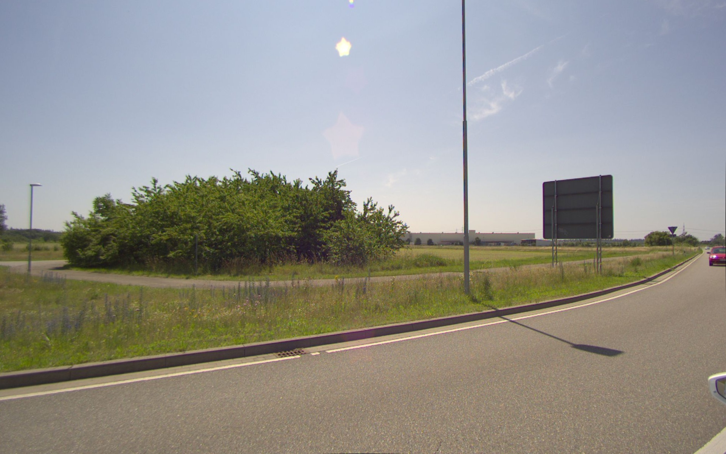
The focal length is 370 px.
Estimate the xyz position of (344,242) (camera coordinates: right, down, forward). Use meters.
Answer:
(-1.34, 0.78, 23.10)

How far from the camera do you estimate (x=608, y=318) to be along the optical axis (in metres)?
7.51

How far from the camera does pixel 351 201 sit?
30.4 meters

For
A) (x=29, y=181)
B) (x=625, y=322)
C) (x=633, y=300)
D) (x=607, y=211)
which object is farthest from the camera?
(x=29, y=181)

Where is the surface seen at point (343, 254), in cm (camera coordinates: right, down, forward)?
(-133, 142, 2214)

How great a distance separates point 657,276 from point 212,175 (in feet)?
98.1

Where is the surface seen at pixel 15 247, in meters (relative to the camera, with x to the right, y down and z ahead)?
(-48.46, 2.39, 51.45)

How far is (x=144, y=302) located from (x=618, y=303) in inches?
502

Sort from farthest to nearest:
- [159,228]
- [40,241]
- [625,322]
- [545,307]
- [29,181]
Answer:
[40,241]
[159,228]
[29,181]
[545,307]
[625,322]

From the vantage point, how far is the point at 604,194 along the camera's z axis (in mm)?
18320

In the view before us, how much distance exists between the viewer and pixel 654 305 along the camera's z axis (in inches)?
350

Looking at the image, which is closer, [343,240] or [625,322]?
[625,322]

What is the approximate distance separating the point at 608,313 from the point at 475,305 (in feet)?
9.07

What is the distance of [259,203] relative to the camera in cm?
2750

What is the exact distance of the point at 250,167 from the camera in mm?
36677

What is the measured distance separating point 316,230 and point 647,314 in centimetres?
2041

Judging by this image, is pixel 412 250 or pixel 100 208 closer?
pixel 412 250

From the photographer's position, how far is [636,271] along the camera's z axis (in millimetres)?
18093

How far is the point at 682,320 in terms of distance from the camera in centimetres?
740

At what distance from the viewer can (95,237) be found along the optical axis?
3019cm

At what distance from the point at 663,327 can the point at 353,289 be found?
7.04 metres

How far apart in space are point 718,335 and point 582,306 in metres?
3.06
